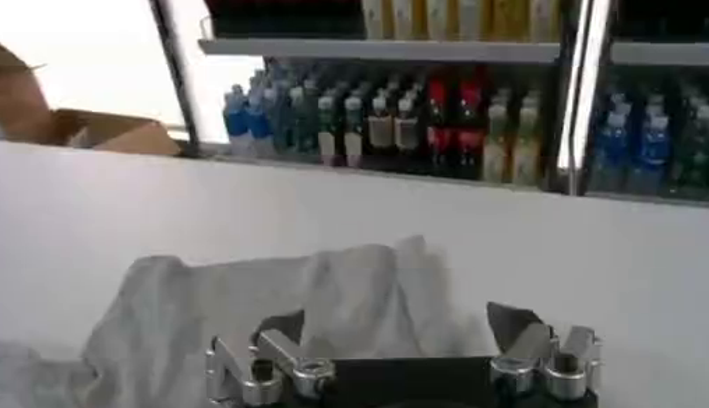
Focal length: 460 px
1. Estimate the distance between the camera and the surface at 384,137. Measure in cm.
115.9
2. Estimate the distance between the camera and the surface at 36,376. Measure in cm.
22.3
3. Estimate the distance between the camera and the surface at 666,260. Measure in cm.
24.4
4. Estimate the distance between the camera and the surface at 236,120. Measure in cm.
130.8
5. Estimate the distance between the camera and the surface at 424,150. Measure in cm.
115.5
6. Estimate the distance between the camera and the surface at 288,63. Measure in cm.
141.7
